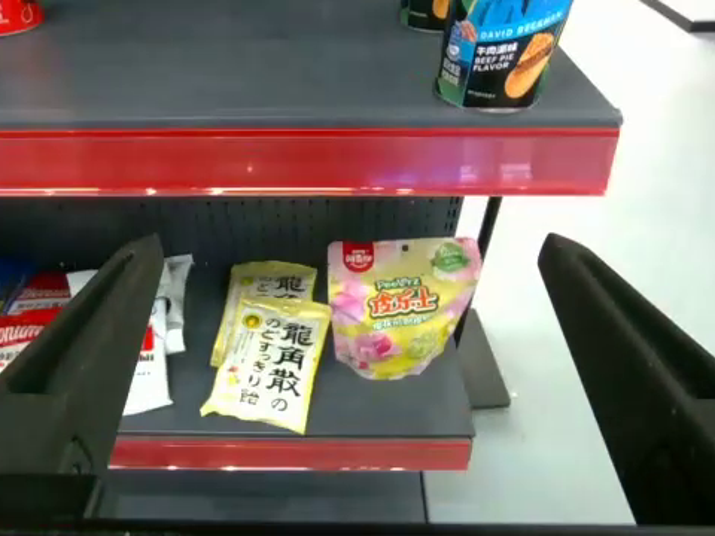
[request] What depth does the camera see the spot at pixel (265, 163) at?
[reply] The depth is 28.9 cm.
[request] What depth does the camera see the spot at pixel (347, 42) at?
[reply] The depth is 38.4 cm.
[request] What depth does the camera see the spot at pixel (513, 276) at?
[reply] The depth is 145.6 cm.
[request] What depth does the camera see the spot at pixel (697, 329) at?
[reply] The depth is 139.7 cm.
